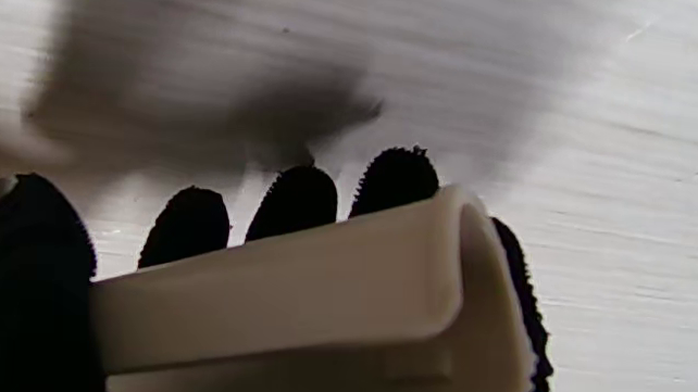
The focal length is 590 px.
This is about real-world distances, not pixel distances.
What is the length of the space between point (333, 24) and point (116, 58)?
0.130 feet

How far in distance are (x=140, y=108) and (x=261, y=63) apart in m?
0.027

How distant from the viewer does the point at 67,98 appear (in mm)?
111

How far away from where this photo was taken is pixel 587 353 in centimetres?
24.5

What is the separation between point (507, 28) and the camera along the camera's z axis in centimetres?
10.6

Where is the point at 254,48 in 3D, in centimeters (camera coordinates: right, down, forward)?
(-1.7, -2.6, 10.5)

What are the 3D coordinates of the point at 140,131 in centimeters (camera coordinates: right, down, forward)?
(-4.4, -1.4, 12.0)

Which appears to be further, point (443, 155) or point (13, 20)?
point (443, 155)

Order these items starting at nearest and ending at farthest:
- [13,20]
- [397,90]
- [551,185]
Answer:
[13,20] → [397,90] → [551,185]

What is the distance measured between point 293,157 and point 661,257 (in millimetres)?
116

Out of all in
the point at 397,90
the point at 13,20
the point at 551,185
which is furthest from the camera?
the point at 551,185

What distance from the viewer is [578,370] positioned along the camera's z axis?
0.263 m

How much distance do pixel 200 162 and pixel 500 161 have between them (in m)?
0.067

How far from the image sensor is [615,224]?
0.164m

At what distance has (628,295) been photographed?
0.204m

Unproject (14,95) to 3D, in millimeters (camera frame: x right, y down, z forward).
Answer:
(-66, -20, 109)

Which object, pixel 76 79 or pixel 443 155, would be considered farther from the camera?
pixel 443 155

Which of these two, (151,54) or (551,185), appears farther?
(551,185)

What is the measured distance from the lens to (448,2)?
10.1 centimetres

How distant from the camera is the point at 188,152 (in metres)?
0.127

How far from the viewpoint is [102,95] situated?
111mm

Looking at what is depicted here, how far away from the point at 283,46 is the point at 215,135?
2.8cm
